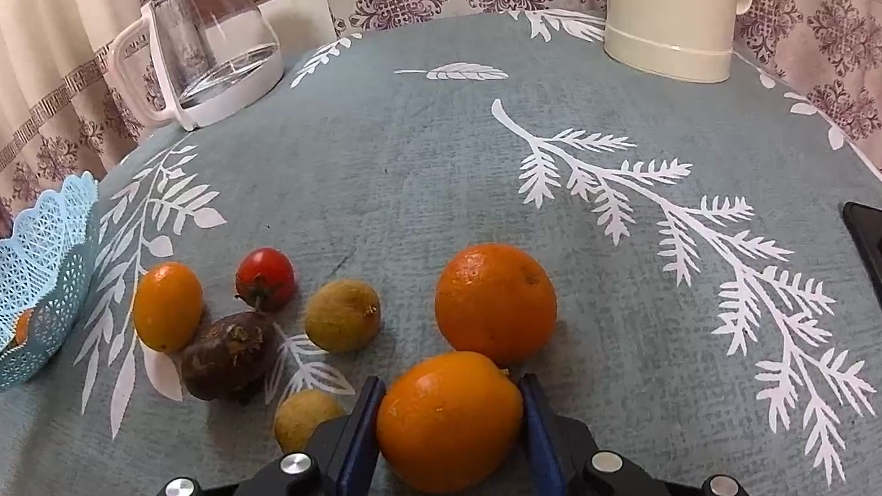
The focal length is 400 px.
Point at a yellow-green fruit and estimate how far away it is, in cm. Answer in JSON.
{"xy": [343, 311], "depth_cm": 13.4}
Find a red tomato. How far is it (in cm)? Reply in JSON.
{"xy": [267, 285], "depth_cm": 15.7}
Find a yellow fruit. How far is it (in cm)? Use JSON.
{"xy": [169, 299], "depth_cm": 14.9}
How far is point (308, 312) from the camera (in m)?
0.136
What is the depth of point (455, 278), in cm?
12.1
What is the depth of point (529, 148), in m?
0.208
